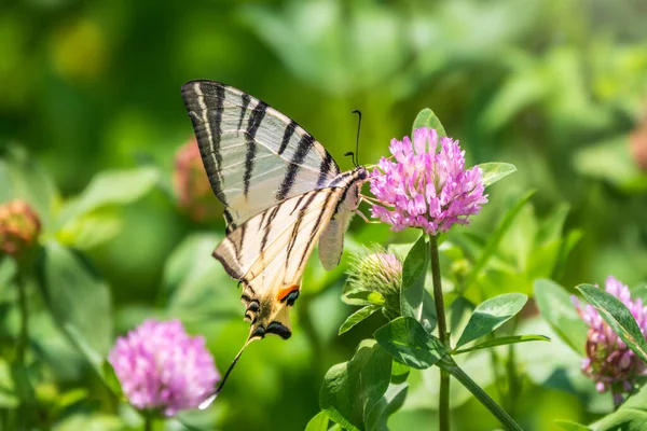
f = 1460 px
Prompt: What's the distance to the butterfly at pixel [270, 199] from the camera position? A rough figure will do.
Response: The camera is 0.30 meters from the butterfly at pixel [270, 199].

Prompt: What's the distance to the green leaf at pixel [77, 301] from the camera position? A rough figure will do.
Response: The camera is 0.33 meters from the green leaf at pixel [77, 301].

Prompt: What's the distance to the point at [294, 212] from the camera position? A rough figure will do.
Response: The camera is 0.28 meters from the point at [294, 212].

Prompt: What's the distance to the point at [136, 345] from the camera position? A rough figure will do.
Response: The camera is 0.31 meters from the point at [136, 345].

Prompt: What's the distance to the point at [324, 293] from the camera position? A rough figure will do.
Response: The camera is 0.34 meters from the point at [324, 293].

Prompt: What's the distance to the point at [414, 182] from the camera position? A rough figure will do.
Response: The camera is 0.24 meters from the point at [414, 182].

